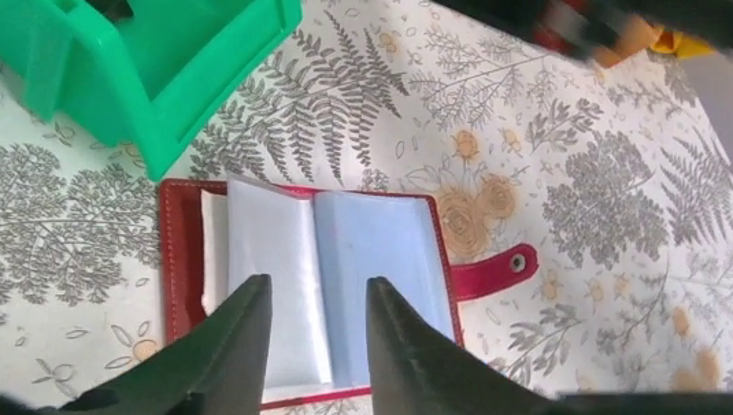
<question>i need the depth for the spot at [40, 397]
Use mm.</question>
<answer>208 mm</answer>
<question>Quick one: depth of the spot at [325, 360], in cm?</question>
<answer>26.6 cm</answer>
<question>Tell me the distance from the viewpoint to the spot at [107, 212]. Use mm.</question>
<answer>243 mm</answer>
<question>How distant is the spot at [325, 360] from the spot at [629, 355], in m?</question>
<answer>0.240 m</answer>
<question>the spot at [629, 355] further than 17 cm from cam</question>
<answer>yes</answer>
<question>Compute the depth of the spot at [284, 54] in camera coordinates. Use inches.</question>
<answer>12.8 in</answer>
